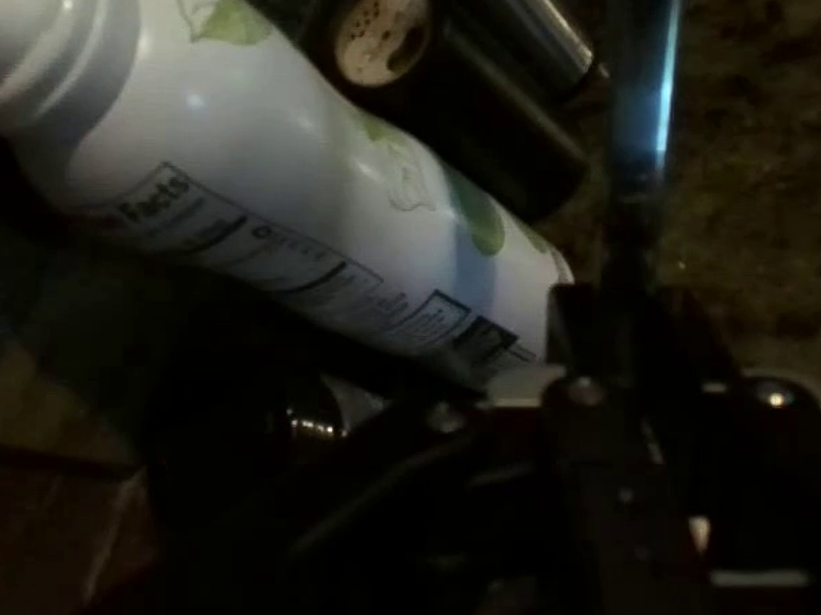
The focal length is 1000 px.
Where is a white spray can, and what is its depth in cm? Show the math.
Location: (188, 139)
Edge pixels: (165, 256), (263, 18)
Size in pixels = √((263 - 165)² + (256 - 18)²) = 257 px
True size ≈ 4.7 cm
Distance = focal length · true size / size in pixels = 1000 · 4.7 / 257 = 18.3 cm
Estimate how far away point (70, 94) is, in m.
0.157
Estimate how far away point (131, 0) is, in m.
0.164
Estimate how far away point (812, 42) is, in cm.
29.6
